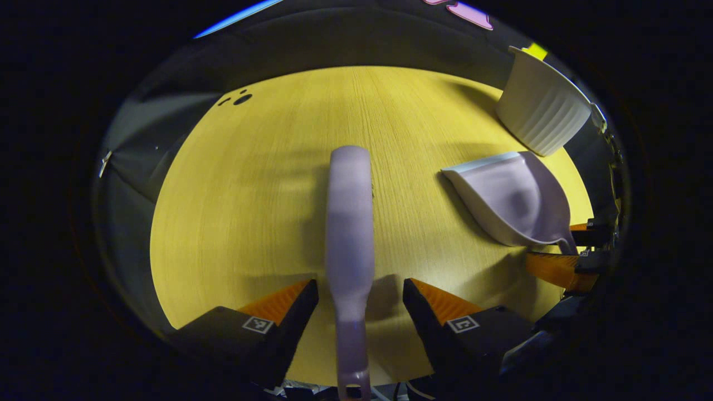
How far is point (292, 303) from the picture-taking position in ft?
0.310

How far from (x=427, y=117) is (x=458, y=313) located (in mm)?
287

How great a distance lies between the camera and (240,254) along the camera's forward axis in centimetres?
16.0

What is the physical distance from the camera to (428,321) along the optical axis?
3.08 inches

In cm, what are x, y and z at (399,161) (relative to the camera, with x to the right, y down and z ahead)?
(5.1, -5.7, 19.9)

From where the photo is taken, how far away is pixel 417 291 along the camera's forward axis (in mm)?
108

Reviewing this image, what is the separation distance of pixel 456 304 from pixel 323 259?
120 mm

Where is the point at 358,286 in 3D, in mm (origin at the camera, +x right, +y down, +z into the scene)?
(1, 61, 106)

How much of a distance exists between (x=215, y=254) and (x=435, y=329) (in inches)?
9.26

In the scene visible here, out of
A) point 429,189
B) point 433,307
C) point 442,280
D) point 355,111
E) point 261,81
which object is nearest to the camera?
point 433,307

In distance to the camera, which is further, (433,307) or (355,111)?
(355,111)

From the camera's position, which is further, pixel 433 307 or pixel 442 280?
pixel 442 280

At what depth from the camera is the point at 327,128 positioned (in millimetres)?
224

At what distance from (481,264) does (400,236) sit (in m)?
0.100

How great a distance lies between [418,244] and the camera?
0.525 ft

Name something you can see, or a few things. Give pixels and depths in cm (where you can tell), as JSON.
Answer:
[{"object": "broom", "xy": [350, 223]}, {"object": "counter", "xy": [251, 194], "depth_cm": 18.7}]

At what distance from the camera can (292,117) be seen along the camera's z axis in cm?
24.1

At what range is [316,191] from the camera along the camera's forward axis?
0.185 m
